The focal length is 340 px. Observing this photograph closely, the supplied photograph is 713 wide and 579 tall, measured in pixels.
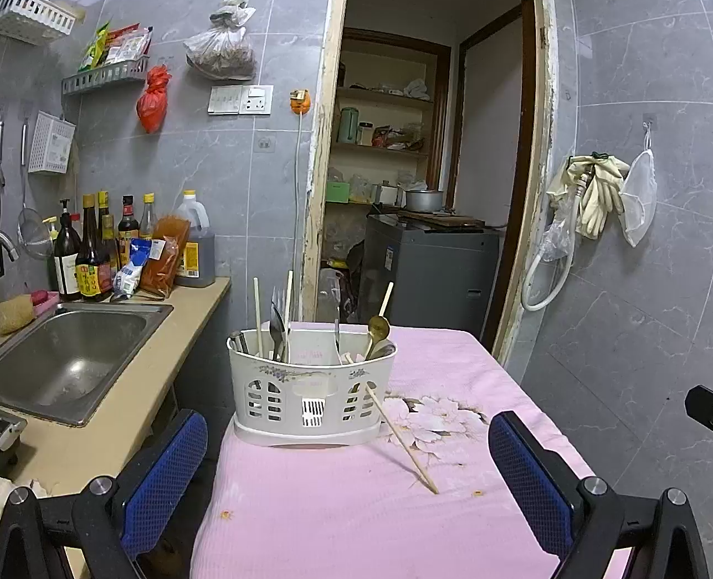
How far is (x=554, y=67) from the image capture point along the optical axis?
0.841 m

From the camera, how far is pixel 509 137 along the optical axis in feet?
4.535

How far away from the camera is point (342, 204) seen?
2.155 meters

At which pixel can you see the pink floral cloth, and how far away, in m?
[353, 528], 0.272 m

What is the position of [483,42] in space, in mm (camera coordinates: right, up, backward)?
(736, 1446, -1488)

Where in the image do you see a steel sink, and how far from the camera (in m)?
[72,357], 0.605 m

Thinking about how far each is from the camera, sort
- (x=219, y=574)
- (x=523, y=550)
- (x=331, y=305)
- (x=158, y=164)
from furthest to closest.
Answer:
(x=331, y=305) > (x=158, y=164) > (x=523, y=550) > (x=219, y=574)

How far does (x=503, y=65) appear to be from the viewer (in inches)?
52.87

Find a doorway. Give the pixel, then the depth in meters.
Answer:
[425,163], 2.171 meters

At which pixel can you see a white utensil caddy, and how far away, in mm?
(312, 395), 349 mm

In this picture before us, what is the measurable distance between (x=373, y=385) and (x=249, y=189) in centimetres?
69.6

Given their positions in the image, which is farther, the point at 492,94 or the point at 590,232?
the point at 492,94

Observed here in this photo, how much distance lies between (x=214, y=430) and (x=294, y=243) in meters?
0.727

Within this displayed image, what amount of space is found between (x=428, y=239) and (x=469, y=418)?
995mm

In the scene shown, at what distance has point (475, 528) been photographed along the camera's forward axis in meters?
0.273

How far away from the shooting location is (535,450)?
0.080 metres

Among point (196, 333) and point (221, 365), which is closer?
point (196, 333)

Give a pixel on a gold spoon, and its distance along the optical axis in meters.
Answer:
(376,331), 0.397 meters

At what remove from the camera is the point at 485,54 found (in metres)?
1.500

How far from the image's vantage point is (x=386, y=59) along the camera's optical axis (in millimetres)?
1969

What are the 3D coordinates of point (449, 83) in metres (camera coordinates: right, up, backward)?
(0.616, 1.384, -1.915)

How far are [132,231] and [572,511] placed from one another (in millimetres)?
1012
